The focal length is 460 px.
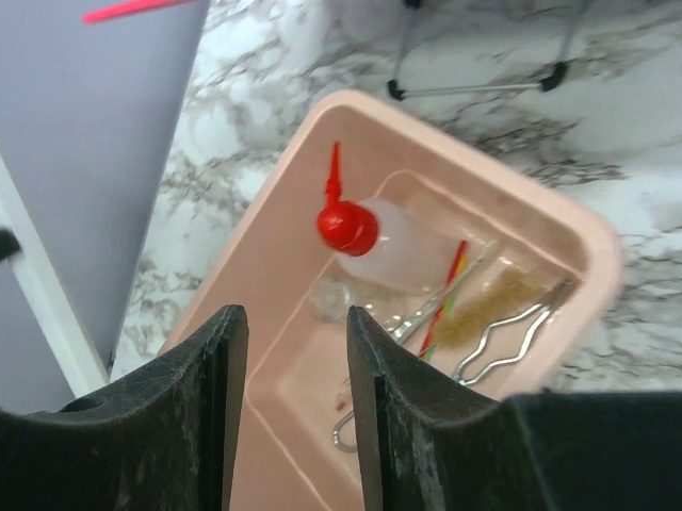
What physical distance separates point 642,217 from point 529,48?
17.1cm

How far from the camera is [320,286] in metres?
0.348

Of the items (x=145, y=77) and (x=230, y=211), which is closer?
(x=230, y=211)

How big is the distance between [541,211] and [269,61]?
0.448 m

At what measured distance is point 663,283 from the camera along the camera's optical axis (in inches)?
12.51

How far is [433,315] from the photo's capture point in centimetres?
39.5

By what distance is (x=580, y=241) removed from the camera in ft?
0.714

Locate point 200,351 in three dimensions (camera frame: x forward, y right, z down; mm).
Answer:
(99, -31, 21)

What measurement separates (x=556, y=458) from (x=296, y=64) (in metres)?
0.569

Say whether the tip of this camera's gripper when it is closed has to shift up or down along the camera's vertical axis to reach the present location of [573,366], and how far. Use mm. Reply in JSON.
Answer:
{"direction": "down", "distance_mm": 59}

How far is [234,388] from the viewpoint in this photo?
4.89 inches

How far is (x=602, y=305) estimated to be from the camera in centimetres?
20.7

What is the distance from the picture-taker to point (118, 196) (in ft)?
2.110

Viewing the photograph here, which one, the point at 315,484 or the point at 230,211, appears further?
the point at 230,211

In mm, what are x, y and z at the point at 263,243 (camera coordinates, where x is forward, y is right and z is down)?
(344, -58, -9)

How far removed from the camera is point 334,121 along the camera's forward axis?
317 mm

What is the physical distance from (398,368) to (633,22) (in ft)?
1.296

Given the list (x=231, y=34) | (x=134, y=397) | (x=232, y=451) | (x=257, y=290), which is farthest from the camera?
(x=231, y=34)

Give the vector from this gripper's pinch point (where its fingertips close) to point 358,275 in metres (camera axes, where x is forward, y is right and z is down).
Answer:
(0.176, 0.026, -0.006)

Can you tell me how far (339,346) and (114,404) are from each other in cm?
36.7

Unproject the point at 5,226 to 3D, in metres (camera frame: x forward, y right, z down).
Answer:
(0.227, -0.174, -0.015)

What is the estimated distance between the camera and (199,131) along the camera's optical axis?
614mm

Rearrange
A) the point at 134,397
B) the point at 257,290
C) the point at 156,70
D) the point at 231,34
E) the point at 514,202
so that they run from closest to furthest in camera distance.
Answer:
1. the point at 134,397
2. the point at 514,202
3. the point at 257,290
4. the point at 231,34
5. the point at 156,70

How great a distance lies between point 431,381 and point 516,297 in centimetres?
30.1

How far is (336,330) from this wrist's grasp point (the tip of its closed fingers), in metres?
0.291

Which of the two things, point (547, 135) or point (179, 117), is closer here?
point (547, 135)

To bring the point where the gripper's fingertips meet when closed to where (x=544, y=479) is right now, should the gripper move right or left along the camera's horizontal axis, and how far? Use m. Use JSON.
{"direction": "right", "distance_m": 0.028}
